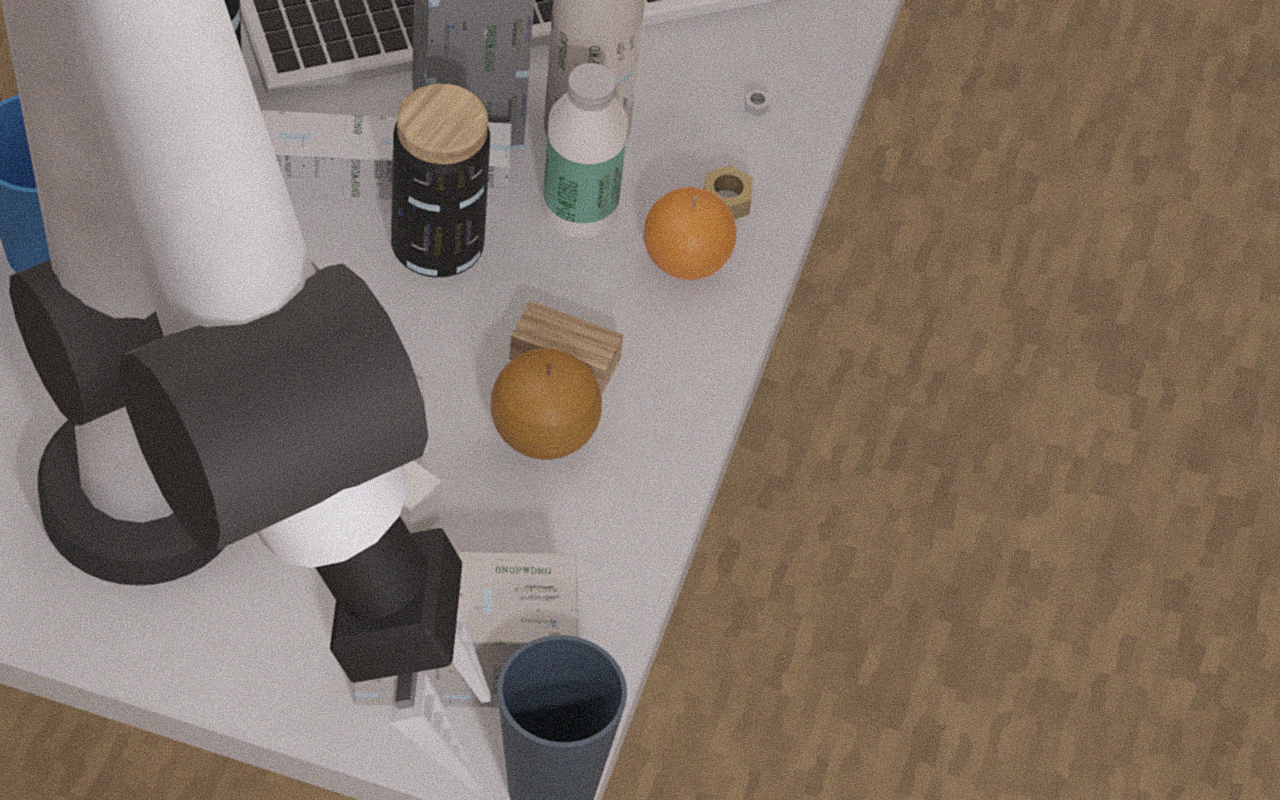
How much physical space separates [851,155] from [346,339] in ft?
6.297

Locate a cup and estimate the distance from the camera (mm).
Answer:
(560, 709), 2027 mm

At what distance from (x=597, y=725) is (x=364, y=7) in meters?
0.611

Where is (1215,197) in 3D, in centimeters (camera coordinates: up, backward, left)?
(19.9, -337.5, -56.6)

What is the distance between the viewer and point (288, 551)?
155.1 centimetres

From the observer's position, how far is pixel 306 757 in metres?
2.050

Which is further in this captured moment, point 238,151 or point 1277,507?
point 1277,507

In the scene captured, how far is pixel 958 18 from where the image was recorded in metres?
3.489

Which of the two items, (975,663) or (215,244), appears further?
(975,663)

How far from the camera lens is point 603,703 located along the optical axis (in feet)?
6.556

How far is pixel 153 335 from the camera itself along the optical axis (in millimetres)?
1947

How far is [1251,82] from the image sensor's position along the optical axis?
3.467 meters

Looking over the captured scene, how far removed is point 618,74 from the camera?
2271mm

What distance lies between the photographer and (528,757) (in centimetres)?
195.9

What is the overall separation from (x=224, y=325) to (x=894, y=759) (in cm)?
156.9

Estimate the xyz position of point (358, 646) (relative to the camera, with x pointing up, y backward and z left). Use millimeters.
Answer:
(-115, -1604, 132)

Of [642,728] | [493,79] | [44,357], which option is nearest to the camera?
[44,357]

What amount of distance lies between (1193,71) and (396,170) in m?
1.472
